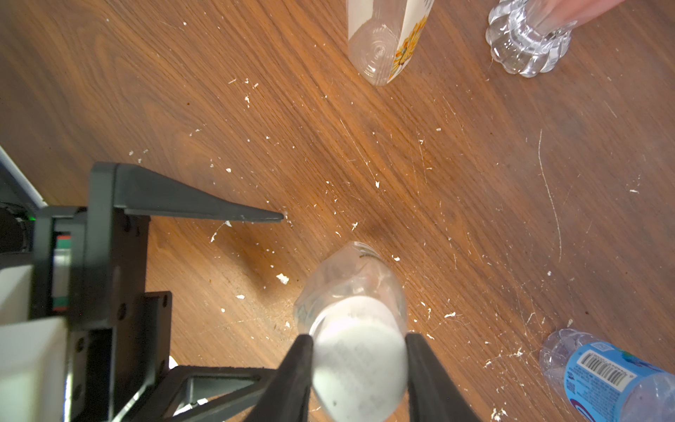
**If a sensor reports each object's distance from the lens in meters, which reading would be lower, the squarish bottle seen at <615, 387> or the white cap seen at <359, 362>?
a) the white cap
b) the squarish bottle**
a) the white cap

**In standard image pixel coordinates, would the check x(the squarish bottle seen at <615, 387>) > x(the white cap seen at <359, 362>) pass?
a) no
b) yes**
b) yes

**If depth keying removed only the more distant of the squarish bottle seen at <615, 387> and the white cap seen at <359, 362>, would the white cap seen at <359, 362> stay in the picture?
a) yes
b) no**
a) yes

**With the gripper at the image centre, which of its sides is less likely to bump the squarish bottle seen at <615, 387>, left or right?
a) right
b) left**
b) left

